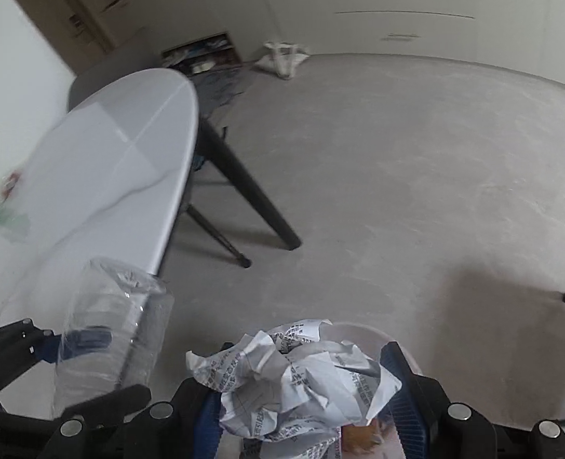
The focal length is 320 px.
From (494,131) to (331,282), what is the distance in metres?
1.009

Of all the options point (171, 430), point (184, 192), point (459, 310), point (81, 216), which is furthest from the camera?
point (459, 310)

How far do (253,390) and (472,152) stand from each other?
4.523ft

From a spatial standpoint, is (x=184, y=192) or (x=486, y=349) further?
(x=486, y=349)

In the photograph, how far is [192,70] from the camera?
2435 mm

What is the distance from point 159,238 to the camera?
0.357 metres

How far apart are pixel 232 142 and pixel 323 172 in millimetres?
605

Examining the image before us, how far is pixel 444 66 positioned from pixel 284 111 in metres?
0.960

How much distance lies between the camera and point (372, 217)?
1.142 metres

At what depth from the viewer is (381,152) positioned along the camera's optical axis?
4.240 feet

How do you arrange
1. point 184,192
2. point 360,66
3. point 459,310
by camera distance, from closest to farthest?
point 184,192 < point 459,310 < point 360,66

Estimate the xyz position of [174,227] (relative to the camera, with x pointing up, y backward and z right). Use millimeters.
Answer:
(5, -371, -130)

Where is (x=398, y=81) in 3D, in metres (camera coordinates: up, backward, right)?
(0.822, -1.525, 0.601)

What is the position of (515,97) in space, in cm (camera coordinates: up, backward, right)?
(73.2, -122.7, 115.9)

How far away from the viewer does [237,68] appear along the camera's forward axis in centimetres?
221.1

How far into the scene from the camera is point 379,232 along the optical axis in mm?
1100

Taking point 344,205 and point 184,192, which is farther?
point 344,205

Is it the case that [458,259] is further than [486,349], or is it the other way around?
[458,259]

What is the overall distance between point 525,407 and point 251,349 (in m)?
1.006

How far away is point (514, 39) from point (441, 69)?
482 millimetres

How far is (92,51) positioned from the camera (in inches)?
88.45

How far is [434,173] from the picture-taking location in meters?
1.152

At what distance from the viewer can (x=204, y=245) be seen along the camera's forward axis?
4.439 ft
